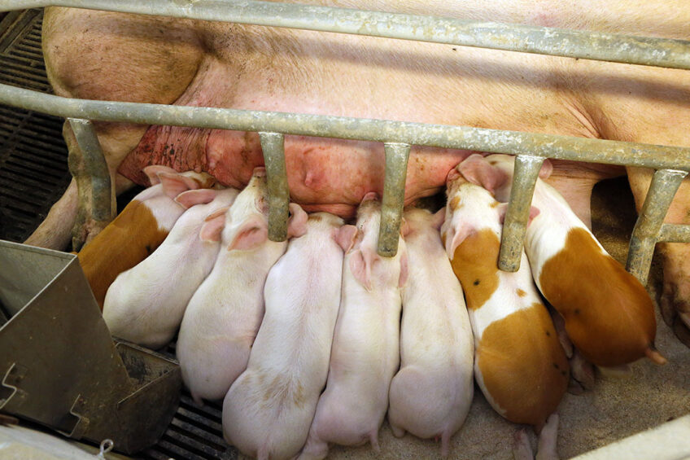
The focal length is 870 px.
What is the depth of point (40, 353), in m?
0.940
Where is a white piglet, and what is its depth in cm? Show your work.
Location: (432, 339)
Endpoints: (427, 212), (444, 456)
Size in pixels = sqrt((444 - 427)^2 + (456 - 212)^2) = 245 px
Physical size: about 33.5 cm
Distance from the camera = focal length * physical size / size in pixels = 870 * 33.5 / 245 = 119.0 cm
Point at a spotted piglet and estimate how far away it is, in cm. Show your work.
Location: (502, 311)
Endpoints: (453, 169), (541, 426)
Size in pixels = sqrt((541 - 453)^2 + (426 - 169)^2) = 272 px
Physical size: about 37.5 cm
Distance from the camera = focal length * physical size / size in pixels = 870 * 37.5 / 272 = 119.9 cm
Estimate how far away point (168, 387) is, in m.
1.173
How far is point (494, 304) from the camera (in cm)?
122.9
